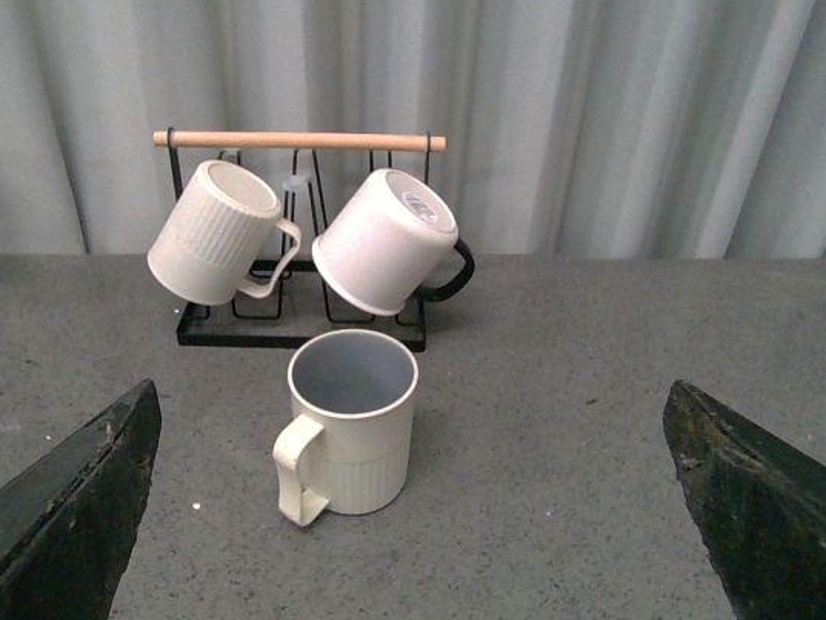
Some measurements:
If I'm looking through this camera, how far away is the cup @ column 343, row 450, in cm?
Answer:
36.9 cm
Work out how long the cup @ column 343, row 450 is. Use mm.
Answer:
120 mm
